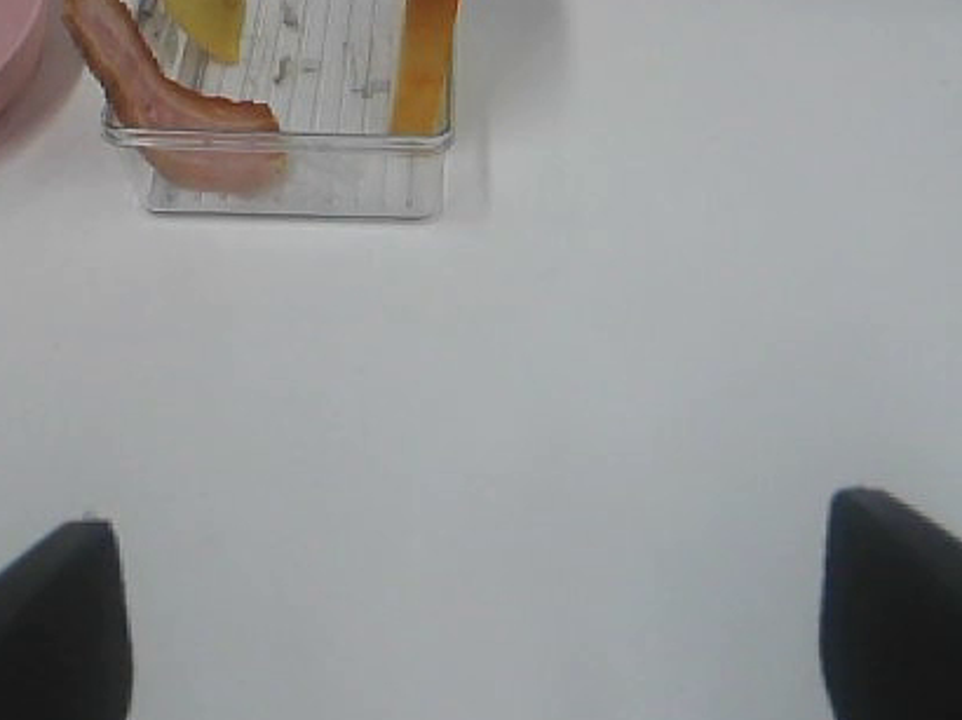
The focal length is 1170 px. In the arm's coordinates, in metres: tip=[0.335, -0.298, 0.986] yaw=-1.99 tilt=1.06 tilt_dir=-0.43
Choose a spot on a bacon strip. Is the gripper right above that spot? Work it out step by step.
Bacon strip: at (146, 99)
Spot straight below the gripper: below the picture
Error right in the picture ≈ -0.107 m
Error up in the picture ≈ 0.291 m
Picture right, in the arm's axes = (cos(yaw), sin(yaw)) = (cos(-1.99), sin(-1.99)) = (-0.407, -0.913)
Picture up, in the arm's axes = (-sin(yaw), cos(yaw)) = (0.913, -0.407)
Move = error right × picture right + error up × picture up = -0.107 × (-0.407, -0.913) + 0.291 × (0.913, -0.407) = (0.309, -0.021) m
Goal = tip + move = (0.335, -0.298) + (0.309, -0.021) = (0.644, -0.319) m
Length of the move = √(0.309² + (-0.021)²) = 0.310 m
Lined up (within 0.02 m)? 0.310 ≥ 0.02, so no
